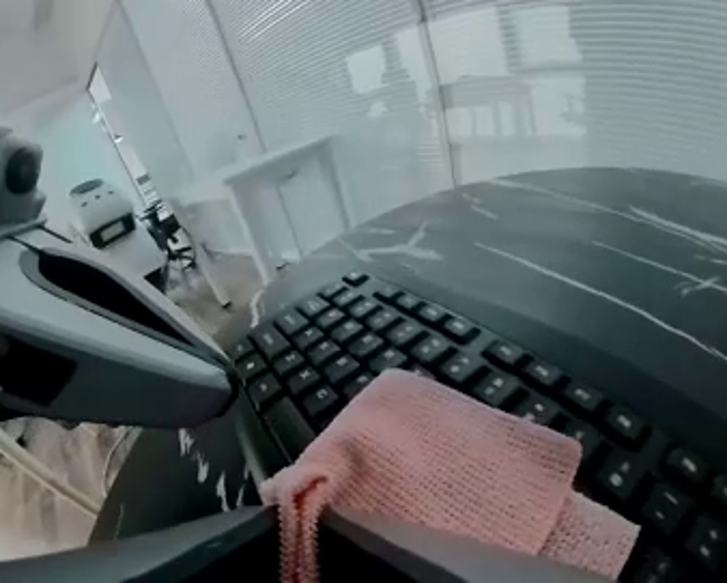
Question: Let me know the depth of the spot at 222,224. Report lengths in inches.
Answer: The depth is 101.4 in.

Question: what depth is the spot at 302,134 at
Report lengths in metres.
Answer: It's roughly 1.581 m from the lens.

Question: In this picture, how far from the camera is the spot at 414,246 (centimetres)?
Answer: It's about 31.7 cm away.

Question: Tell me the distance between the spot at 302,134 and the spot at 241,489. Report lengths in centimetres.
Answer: I'd say 172.1 cm.

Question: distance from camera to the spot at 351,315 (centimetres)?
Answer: Maybe 20.0 cm.

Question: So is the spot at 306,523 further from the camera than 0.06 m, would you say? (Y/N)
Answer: Y.

